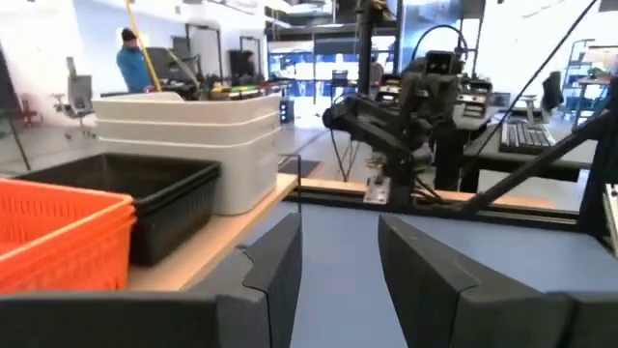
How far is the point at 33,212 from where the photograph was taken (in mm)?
249

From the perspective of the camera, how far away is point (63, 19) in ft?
13.646

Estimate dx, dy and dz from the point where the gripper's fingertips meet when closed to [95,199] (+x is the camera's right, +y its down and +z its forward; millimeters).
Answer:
(-171, -2, 121)

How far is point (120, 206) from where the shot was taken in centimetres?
20.9

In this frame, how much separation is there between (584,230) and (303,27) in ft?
15.883

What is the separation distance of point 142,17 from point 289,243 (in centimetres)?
551.9

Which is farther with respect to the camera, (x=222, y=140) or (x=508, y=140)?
(x=508, y=140)

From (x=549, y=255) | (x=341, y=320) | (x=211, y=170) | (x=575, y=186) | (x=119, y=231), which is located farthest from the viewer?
(x=575, y=186)

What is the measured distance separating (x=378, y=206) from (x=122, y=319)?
72.0cm

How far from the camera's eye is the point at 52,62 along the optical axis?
4.193m

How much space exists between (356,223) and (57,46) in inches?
209.18

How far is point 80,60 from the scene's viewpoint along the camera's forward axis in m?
4.336

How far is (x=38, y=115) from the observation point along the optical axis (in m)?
4.224

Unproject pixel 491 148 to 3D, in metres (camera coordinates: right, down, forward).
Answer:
(0.628, -0.100, 1.087)

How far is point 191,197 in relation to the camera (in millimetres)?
288

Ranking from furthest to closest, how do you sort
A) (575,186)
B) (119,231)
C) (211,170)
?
(575,186), (211,170), (119,231)

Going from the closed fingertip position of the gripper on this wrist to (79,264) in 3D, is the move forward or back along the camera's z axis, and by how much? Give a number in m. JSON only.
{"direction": "forward", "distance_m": 0.076}

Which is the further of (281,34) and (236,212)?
(281,34)

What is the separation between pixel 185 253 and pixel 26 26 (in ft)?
18.104

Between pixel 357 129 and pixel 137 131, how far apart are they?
49.2 centimetres

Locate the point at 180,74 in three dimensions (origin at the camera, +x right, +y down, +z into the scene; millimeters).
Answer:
(-1836, -1424, 4340)

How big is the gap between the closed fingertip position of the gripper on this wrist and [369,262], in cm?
46.2

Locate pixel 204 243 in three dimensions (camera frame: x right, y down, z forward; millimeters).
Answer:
(-106, 65, 309)

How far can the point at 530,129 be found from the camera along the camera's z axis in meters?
1.416

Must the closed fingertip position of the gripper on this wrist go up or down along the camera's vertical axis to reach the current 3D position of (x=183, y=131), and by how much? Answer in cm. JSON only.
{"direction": "up", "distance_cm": 6.7}

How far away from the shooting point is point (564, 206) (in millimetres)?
752
